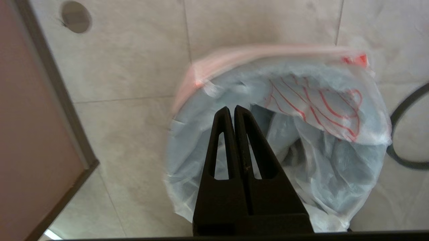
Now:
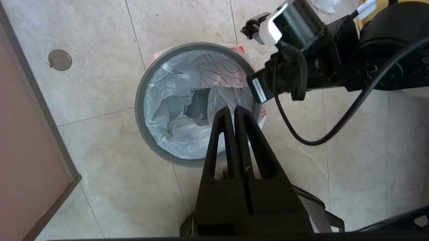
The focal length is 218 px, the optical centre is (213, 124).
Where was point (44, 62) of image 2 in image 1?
[55, 17]
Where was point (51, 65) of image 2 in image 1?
[64, 24]
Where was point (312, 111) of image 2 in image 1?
[416, 143]
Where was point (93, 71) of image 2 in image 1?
[117, 39]
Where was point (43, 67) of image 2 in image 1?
[55, 25]
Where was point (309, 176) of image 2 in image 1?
[374, 217]
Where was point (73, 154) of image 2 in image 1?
[91, 136]
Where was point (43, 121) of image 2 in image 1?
[54, 97]
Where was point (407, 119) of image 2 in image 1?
out of view
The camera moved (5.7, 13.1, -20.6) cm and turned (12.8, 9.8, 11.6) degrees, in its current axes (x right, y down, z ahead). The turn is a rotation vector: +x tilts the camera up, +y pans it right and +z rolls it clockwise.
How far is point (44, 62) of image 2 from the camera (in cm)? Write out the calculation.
In image 1: (55, 17)
Lens distortion: small
With the camera's turn undone = (55, 17) rotated by (-12.8, -9.8, -11.6) degrees = (-12, 100)
Shift in x = -12 - 44 = -56 px
Pixels from centre = -12 - 213 = -225 px
Depth = (focal length * move right - pixels from centre * move ahead) / shift = (218 * 5.7 - (-225) * (-20.6)) / (-56) = (1242.6 - 4635) / (-56) = -3392.4 / (-56) = 60.6 cm
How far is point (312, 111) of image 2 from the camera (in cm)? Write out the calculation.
In image 1: (416, 143)
Lens distortion: too large to triangulate
Estimated depth ~ 82.3 cm
